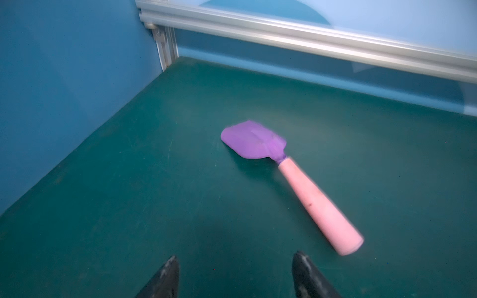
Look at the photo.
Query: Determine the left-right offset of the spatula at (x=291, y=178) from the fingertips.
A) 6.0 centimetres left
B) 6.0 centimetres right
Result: B
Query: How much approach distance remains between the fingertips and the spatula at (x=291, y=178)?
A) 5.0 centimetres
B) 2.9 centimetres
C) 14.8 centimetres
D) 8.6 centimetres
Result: D
